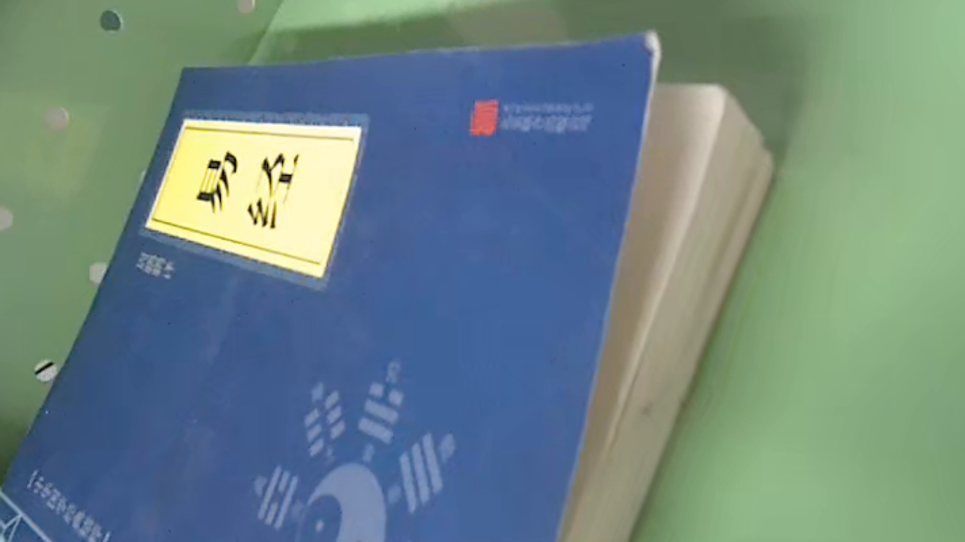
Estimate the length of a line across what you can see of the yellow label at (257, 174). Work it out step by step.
True span ≈ 3.0 cm
Opposite edges: (234, 255), (273, 124)
Apparent span = √((273 - 234)² + (255 - 124)²) = 137 px
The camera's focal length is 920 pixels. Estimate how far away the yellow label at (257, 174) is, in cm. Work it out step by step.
Distance from the camera = focal length × true span / apparent span = 920 × 3.0 / 137 = 20.1 cm
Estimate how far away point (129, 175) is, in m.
0.27
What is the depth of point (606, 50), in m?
0.14
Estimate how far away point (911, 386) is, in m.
0.13
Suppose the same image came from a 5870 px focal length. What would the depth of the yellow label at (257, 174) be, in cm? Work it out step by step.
Distance from the camera = focal length × true span / apparent span = 5870 × 3.0 / 137 = 128.5 cm
